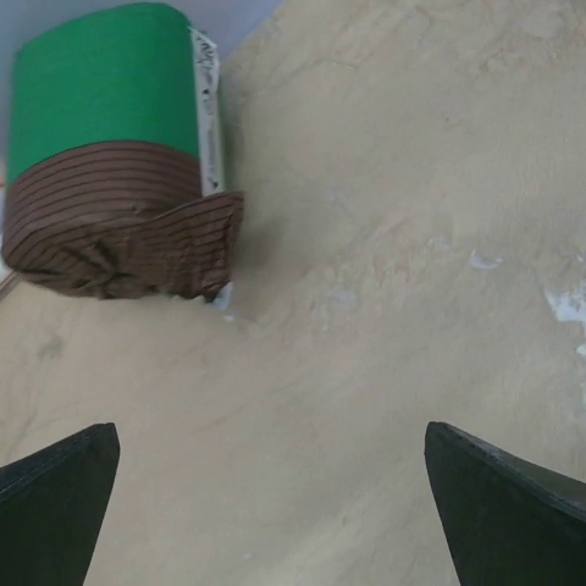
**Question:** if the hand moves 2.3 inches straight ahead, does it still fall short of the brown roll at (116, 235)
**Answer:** yes

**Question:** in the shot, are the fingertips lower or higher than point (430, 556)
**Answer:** higher

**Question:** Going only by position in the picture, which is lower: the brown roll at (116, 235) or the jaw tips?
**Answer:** the jaw tips

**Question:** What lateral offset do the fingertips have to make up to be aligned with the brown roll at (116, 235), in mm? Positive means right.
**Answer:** -66

